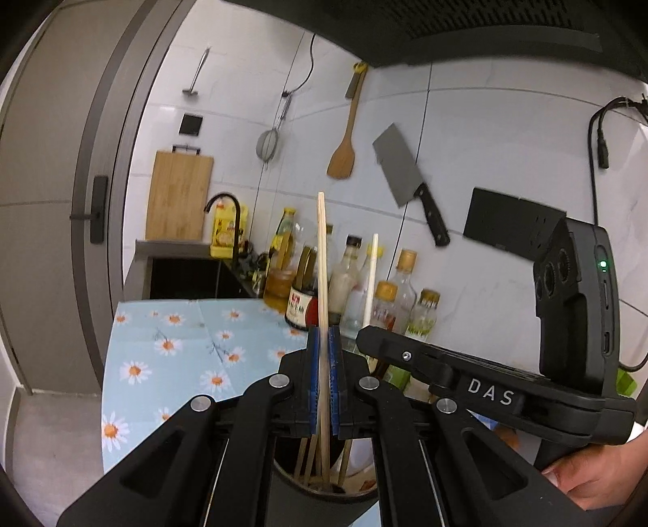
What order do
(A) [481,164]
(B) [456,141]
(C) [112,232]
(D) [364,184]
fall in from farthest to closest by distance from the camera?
(C) [112,232] > (D) [364,184] > (B) [456,141] > (A) [481,164]

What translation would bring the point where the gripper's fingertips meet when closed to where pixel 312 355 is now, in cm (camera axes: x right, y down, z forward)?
(-0.5, -0.1, -3.6)

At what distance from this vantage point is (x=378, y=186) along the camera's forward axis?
0.53 m

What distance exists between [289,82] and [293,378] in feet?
4.04

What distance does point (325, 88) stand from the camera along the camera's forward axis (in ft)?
2.29

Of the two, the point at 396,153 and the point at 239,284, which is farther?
the point at 239,284

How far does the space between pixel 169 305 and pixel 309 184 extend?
0.54 m

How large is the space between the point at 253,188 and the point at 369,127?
26.58 inches

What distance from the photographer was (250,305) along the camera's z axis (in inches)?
26.09

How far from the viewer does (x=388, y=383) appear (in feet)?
0.26

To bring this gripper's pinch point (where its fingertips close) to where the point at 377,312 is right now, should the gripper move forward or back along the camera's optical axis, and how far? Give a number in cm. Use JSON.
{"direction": "forward", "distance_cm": 27.7}

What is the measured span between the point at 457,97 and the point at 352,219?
38.0 centimetres

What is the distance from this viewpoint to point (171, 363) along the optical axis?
1.178ft

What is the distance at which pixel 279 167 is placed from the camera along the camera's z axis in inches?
36.01

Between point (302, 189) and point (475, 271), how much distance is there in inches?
23.19

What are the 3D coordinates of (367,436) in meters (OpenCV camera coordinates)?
(0.013, 0.052, 0.065)

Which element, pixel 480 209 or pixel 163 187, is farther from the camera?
pixel 163 187

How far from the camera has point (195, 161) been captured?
0.85 metres

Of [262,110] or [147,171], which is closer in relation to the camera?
[147,171]

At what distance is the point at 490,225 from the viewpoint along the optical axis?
0.34m

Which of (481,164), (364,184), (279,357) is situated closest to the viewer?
(481,164)

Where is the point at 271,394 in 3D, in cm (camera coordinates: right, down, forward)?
(-1.8, 4.0, 7.3)

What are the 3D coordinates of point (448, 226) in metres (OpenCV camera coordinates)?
(0.219, -0.079, 0.406)

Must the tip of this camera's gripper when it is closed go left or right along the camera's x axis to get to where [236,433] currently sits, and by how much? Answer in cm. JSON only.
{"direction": "left", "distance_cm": 2.4}

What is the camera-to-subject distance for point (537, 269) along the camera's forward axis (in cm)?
13.4

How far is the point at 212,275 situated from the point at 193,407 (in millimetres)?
1026

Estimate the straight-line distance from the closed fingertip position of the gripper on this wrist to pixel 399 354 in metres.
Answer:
0.04
